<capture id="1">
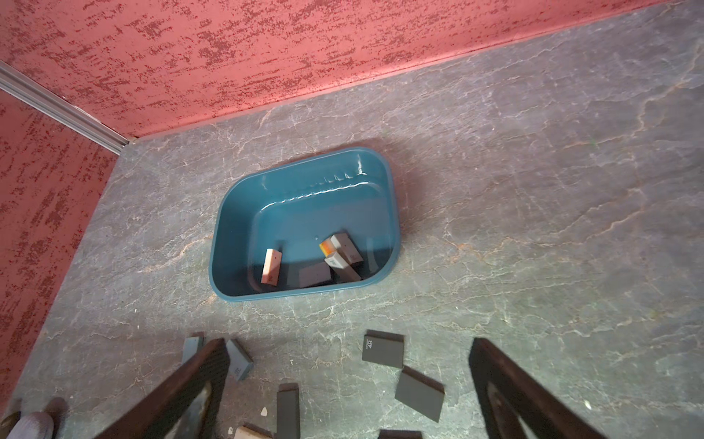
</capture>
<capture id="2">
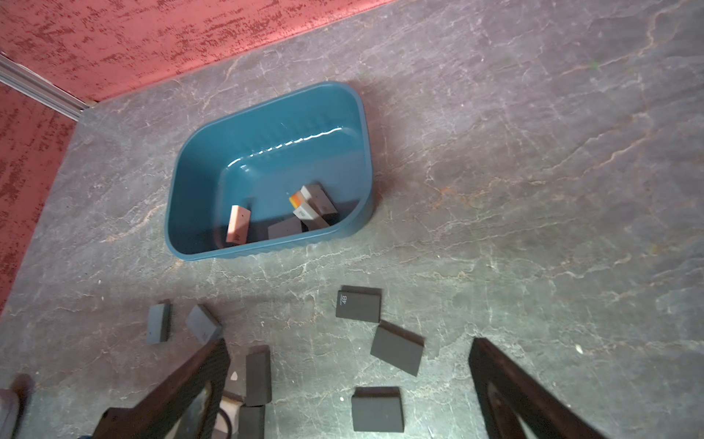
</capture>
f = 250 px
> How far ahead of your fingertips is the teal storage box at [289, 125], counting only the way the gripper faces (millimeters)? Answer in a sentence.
Measured along the approach axis, the fingertips are short of the teal storage box at [289, 125] by 271 mm.
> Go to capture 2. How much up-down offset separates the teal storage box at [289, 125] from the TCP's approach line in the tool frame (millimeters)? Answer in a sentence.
In the gripper frame, the vertical correction needed to align with the teal storage box at [289, 125] is 42 mm up.
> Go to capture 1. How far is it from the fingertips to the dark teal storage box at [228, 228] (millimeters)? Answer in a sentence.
The gap from the gripper tips to the dark teal storage box at [228, 228] is around 309 mm.
